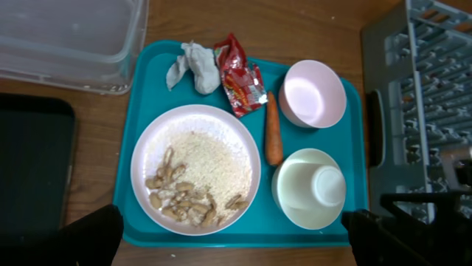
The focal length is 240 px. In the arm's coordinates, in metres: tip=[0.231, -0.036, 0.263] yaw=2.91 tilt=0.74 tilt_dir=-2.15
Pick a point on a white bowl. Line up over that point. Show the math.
White bowl: pixel (312, 94)
Spot straight below the gripper: (180, 197)
Gap right in the image ≈ 0.227 m
Gap up in the image ≈ 0.182 m
Image right, in the arm's axes = (cos(yaw), sin(yaw)) = (cos(2.91), sin(2.91)) = (-0.973, 0.230)
Image up, in the arm's axes = (-sin(yaw), cos(yaw)) = (-0.230, -0.973)
Move = gap right × image right + gap up × image up = 0.227 × (-0.973, 0.230) + 0.182 × (-0.230, -0.973) = (-0.263, -0.125) m
Goal = tip + move = (0.231, -0.036) + (-0.263, -0.125) = (-0.032, -0.161) m
Length of the move = √((-0.263)² + (-0.125)²) = 0.291 m
Lined up before moving (within 0.02 m)? 0.291 ≥ 0.02, so no
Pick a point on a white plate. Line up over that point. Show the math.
White plate: pixel (203, 118)
Spot straight below the gripper: (180, 197)
Gap right in the image ≈ 0.029 m
Gap up in the image ≈ 0.117 m
Image right, in the arm's axes = (cos(yaw), sin(yaw)) = (cos(2.91), sin(2.91)) = (-0.973, 0.230)
Image up, in the arm's axes = (-sin(yaw), cos(yaw)) = (-0.230, -0.973)
Move = gap right × image right + gap up × image up = 0.029 × (-0.973, 0.230) + 0.117 × (-0.230, -0.973) = (-0.055, -0.107) m
Goal = tip + move = (0.231, -0.036) + (-0.055, -0.107) = (0.176, -0.143) m
Length of the move = √((-0.055)² + (-0.107)²) = 0.120 m
Lined up before moving (within 0.02 m)? 0.120 ≥ 0.02, so no
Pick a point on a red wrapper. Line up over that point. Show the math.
Red wrapper: pixel (241, 77)
Spot straight below the gripper: (180, 197)
Gap right in the image ≈ 0.087 m
Gap up in the image ≈ 0.191 m
Image right, in the arm's axes = (cos(yaw), sin(yaw)) = (cos(2.91), sin(2.91)) = (-0.973, 0.230)
Image up, in the arm's axes = (-sin(yaw), cos(yaw)) = (-0.230, -0.973)
Move = gap right × image right + gap up × image up = 0.087 × (-0.973, 0.230) + 0.191 × (-0.230, -0.973) = (-0.129, -0.166) m
Goal = tip + move = (0.231, -0.036) + (-0.129, -0.166) = (0.102, -0.202) m
Length of the move = √((-0.129)² + (-0.166)²) = 0.210 m
Lined up before moving (within 0.02 m)? 0.210 ≥ 0.02, so no
